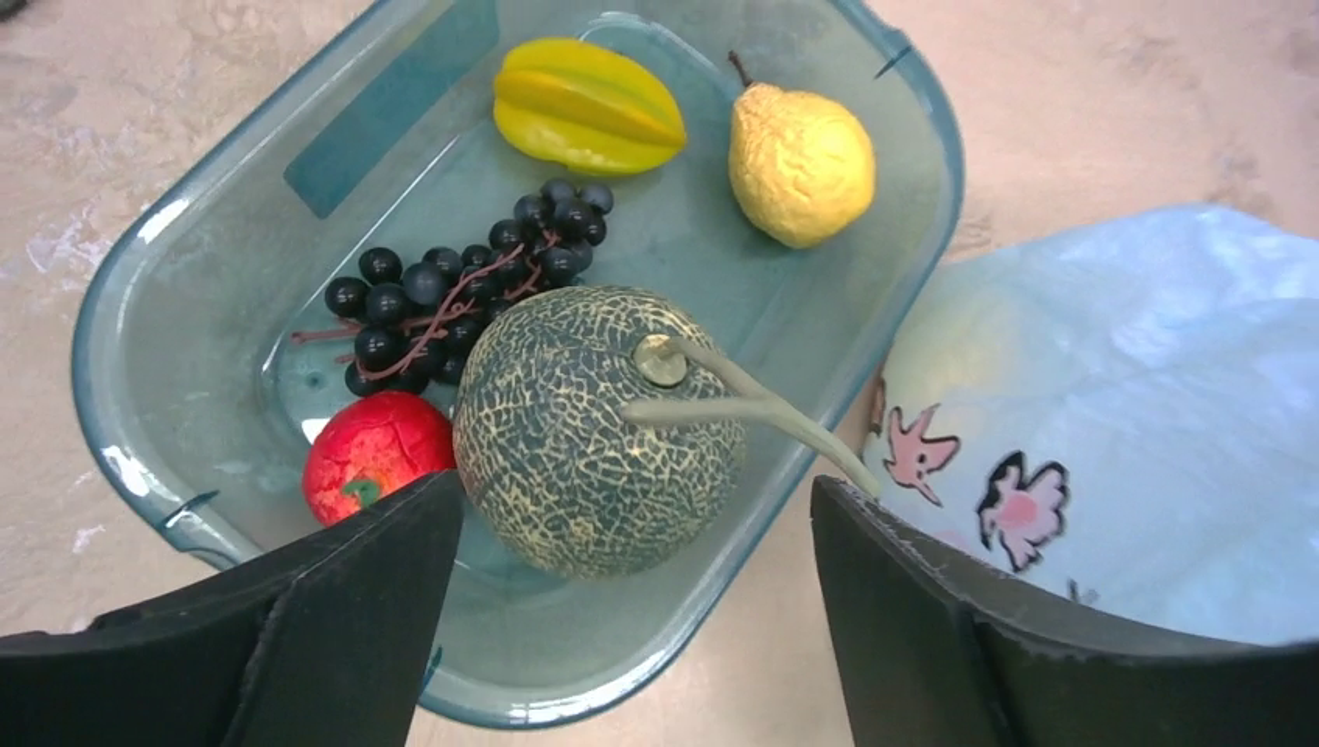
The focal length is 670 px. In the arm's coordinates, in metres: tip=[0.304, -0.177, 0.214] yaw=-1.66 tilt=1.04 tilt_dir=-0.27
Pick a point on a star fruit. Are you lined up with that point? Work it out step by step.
Star fruit: pixel (587, 103)
Going straight down, the gripper lands at: (572, 490)
Offset right in the picture: about 0.011 m
Offset up in the picture: about 0.181 m
Picture right, in the arm's axes = (cos(yaw), sin(yaw)) = (cos(-1.66), sin(-1.66)) = (-0.089, -0.996)
Picture up, in the arm's axes = (-sin(yaw), cos(yaw)) = (0.996, -0.089)
Move = offset right * picture right + offset up * picture up = 0.011 * (-0.089, -0.996) + 0.181 * (0.996, -0.089) = (0.179, -0.027) m
New position = tip + move = (0.304, -0.177) + (0.179, -0.027) = (0.483, -0.204) m
Distance to move = sqrt(0.179^2 + (-0.027)^2) = 0.181 m
Lined up (within 0.02 m)? 0.181 >= 0.02, so no
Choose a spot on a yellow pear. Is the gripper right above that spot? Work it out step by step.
Yellow pear: pixel (798, 159)
Going straight down, the gripper lands at: (572, 490)
Offset right in the picture: about 0.114 m
Offset up in the picture: about 0.161 m
Picture right, in the arm's axes = (cos(yaw), sin(yaw)) = (cos(-1.66), sin(-1.66)) = (-0.089, -0.996)
Picture up, in the arm's axes = (-sin(yaw), cos(yaw)) = (0.996, -0.089)
Move = offset right * picture right + offset up * picture up = 0.114 * (-0.089, -0.996) + 0.161 * (0.996, -0.089) = (0.150, -0.128) m
New position = tip + move = (0.304, -0.177) + (0.150, -0.128) = (0.454, -0.305) m
Distance to move = sqrt(0.150^2 + (-0.128)^2) = 0.197 m
Lined up (within 0.02 m)? 0.197 >= 0.02, so no
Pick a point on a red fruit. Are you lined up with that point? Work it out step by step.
Red fruit: pixel (374, 453)
Going straight down, the gripper lands at: (572, 490)
Offset right in the picture: about -0.068 m
Offset up in the picture: about 0.013 m
Picture right, in the arm's axes = (cos(yaw), sin(yaw)) = (cos(-1.66), sin(-1.66)) = (-0.089, -0.996)
Picture up, in the arm's axes = (-sin(yaw), cos(yaw)) = (0.996, -0.089)
Move = offset right * picture right + offset up * picture up = -0.068 * (-0.089, -0.996) + 0.013 * (0.996, -0.089) = (0.019, 0.067) m
New position = tip + move = (0.304, -0.177) + (0.019, 0.067) = (0.323, -0.110) m
Distance to move = sqrt(0.019^2 + 0.067^2) = 0.070 m
Lined up (within 0.02 m)? 0.070 >= 0.02, so no
